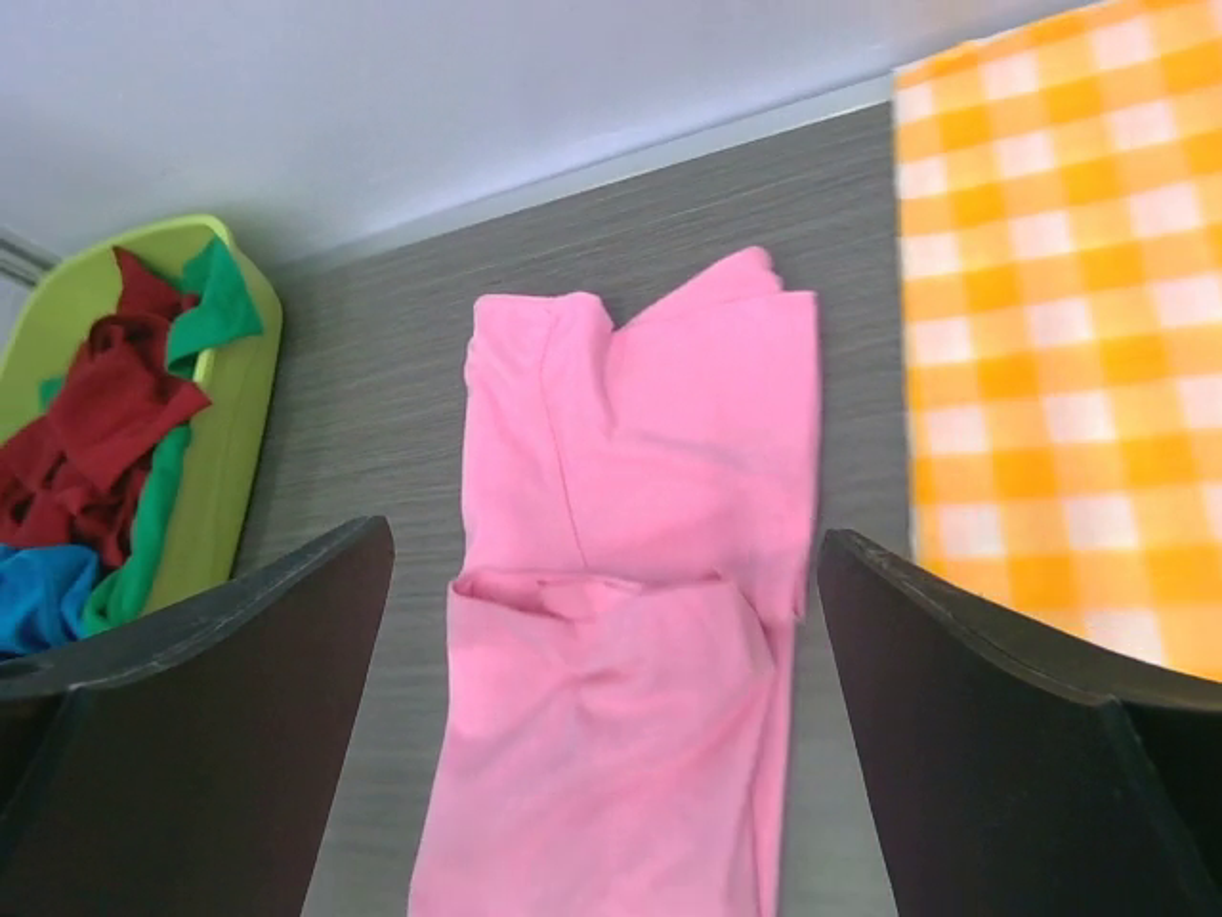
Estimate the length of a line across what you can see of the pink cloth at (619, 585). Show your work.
True size ≈ 19.0 cm
Edge pixels: (462, 570), (804, 603)
Apparent size = √((804 - 462)² + (603 - 570)²) = 344 px
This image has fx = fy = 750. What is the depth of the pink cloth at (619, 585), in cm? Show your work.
Distance from the camera = focal length × true size / apparent size = 750 × 19.0 / 344 = 41.4 cm
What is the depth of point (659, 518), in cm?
40.0
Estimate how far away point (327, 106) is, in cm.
49.8
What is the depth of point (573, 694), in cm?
38.5
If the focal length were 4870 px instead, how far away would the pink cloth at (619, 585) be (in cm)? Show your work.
Distance from the camera = focal length × true size / apparent size = 4870 × 19.0 / 344 = 269.0 cm
